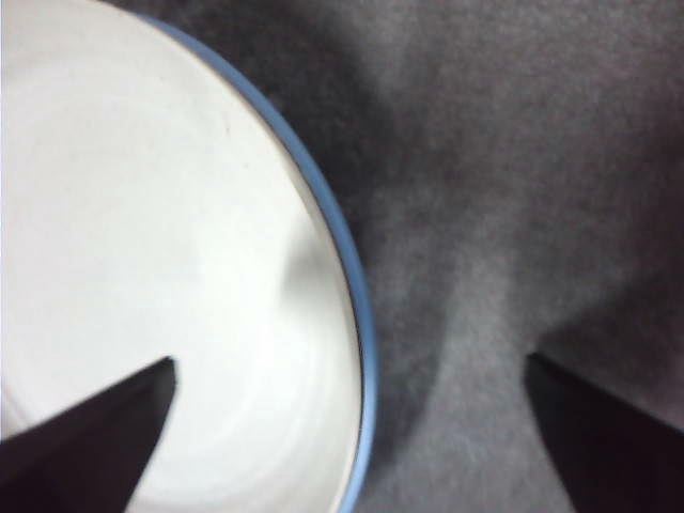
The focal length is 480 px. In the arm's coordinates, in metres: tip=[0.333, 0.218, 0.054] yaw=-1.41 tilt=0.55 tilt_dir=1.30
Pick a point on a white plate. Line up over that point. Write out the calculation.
White plate: at (165, 230)
Spot straight below the gripper: (356, 369)
Offset right in the image: about -0.070 m
Offset up in the image: about 0.032 m
Image right, in the arm's axes = (cos(yaw), sin(yaw)) = (cos(-1.41), sin(-1.41)) = (0.160, -0.987)
Image up, in the arm's axes = (-sin(yaw), cos(yaw)) = (0.987, 0.160)
Move = offset right * image right + offset up * image up = -0.070 * (0.160, -0.987) + 0.032 * (0.987, 0.160) = (0.020, 0.074) m
New position = tip + move = (0.333, 0.218) + (0.020, 0.074) = (0.353, 0.292) m
Length of the move = sqrt(0.020^2 + 0.074^2) = 0.077 m
Already lined up (within 0.02 m)? 0.077 >= 0.02, so no
